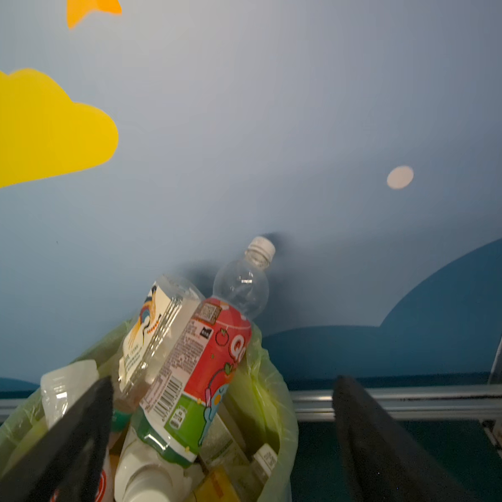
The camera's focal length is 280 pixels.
the green bag at pixel <259, 405> approach-axis distance ahead of gripper	12 cm.
the bottle at pixel <175, 415> gripper-relative location	3 cm left; 14 cm down; 8 cm forward.
horizontal and vertical gripper correction for the green bag at pixel <259, 405>	4 cm right; 19 cm down.
